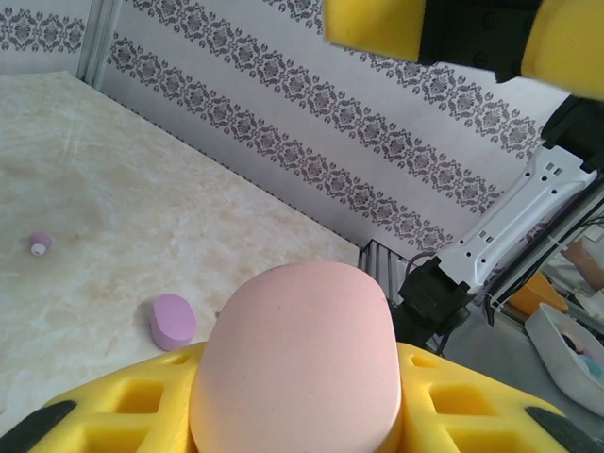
Question: How far away from the viewer does the spot at pixel column 60, row 130 sit?
Answer: approximately 0.577m

Question: At what distance from the camera does the spot at pixel column 529, row 320 appear?
Answer: approximately 0.842m

Question: I'd like to know which is nearer the camera: the spot at pixel column 315, row 406 or the spot at pixel column 35, row 62.
Answer: the spot at pixel column 315, row 406

